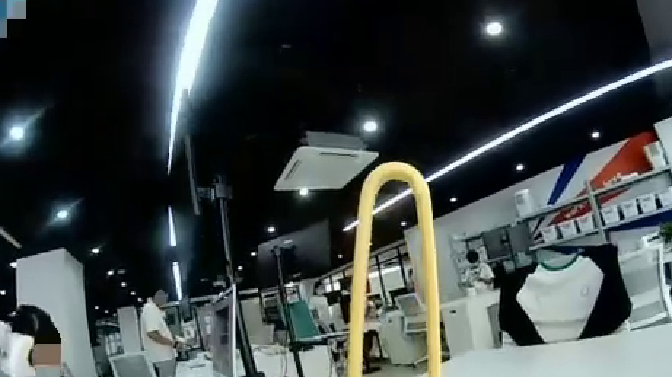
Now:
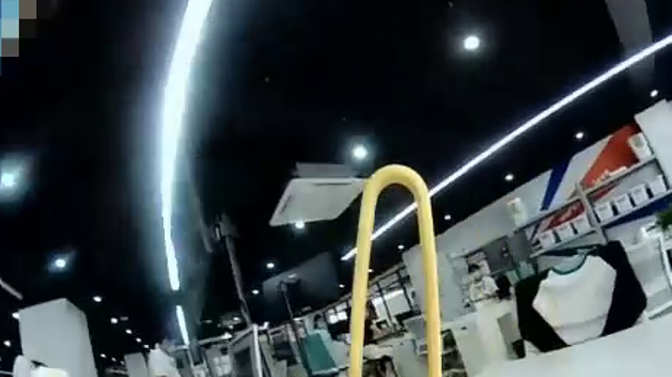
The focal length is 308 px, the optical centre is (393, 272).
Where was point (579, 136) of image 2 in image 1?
[595, 135]
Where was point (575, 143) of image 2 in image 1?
[590, 142]
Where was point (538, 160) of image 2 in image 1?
[551, 154]
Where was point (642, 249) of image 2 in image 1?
[640, 258]
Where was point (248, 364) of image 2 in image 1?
[227, 323]
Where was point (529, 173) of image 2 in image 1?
[541, 166]
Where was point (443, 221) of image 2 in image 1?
[449, 203]
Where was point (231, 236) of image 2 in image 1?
[225, 198]
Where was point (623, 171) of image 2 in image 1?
[634, 176]
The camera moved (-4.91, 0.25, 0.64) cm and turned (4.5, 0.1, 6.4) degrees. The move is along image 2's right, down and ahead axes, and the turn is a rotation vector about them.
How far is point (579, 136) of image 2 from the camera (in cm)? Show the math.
In image 1: (595, 135)
Lens distortion: too large to triangulate
Depth by eye ≈ 381.3 cm
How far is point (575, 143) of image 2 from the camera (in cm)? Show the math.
In image 1: (590, 142)
Lens distortion: too large to triangulate
Depth by eye ≈ 408.3 cm
